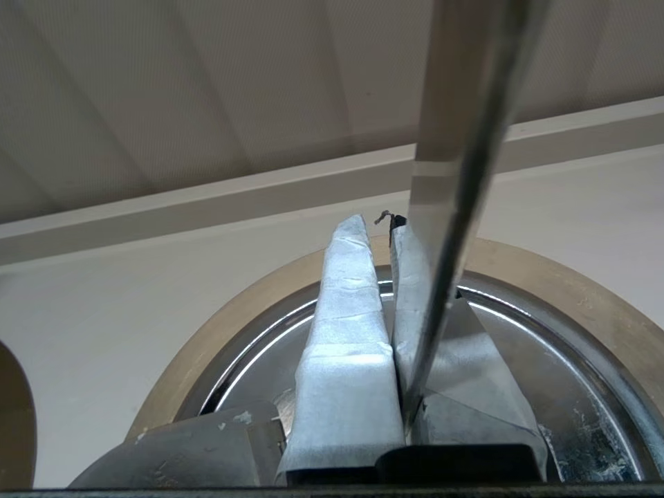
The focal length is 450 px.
Input: What's the camera-distance offset of the spot at pixel <489, 232> beyond the stainless lid at <593, 388>?
Output: 0.069 m more distance.
Input: From this vantage point, how far off is the spot at pixel <310, 72>?
Output: It's about 0.259 m away.
Input: How much distance separates the camera from the spot at pixel <288, 294>?
Output: It's about 0.261 m away.
